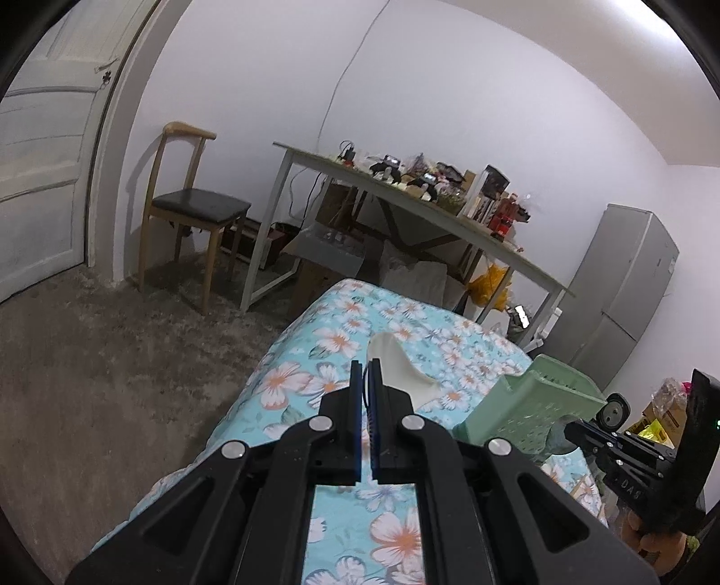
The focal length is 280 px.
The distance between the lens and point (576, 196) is 169.9 cm.
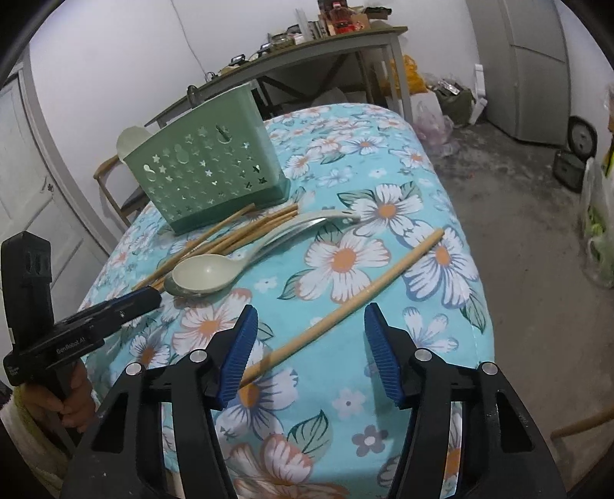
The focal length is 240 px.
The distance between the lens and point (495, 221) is 74.5 cm.
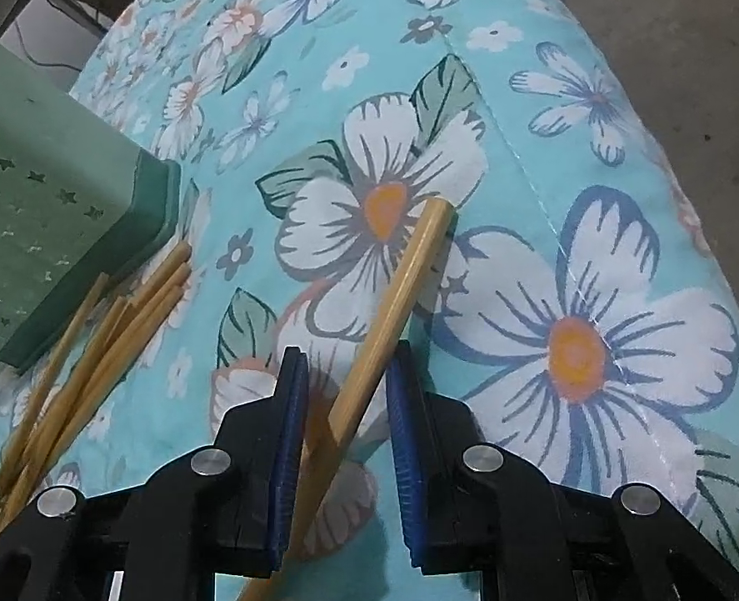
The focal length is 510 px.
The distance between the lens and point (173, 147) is 24.2 cm.
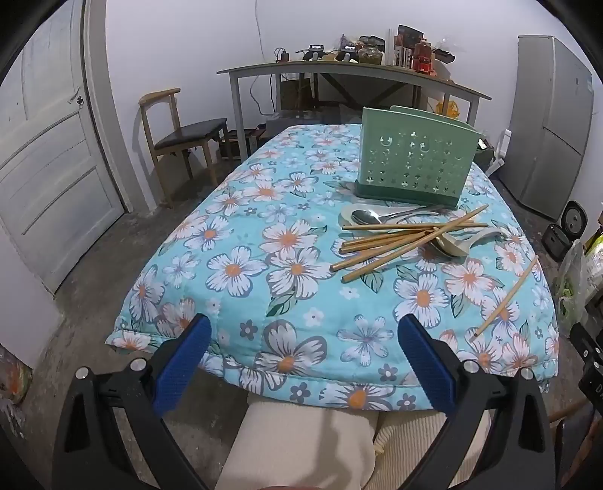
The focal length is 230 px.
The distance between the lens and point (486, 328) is 17.7 cm.
